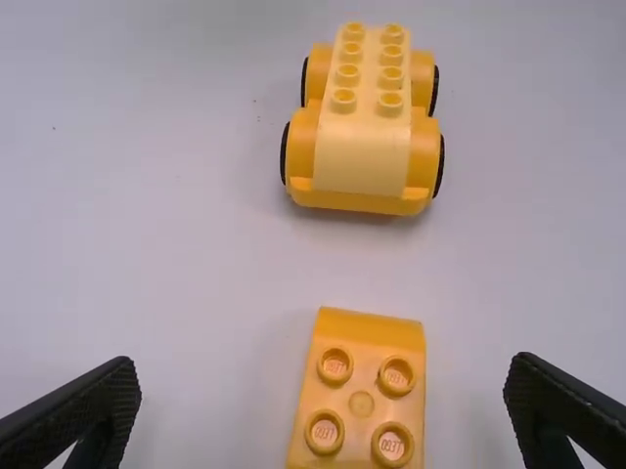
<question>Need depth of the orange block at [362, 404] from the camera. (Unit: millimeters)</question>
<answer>95</answer>
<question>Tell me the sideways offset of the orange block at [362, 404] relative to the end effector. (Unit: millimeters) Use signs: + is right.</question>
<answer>+10</answer>
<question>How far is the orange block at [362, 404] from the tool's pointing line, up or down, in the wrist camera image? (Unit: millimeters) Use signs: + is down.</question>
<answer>+6</answer>
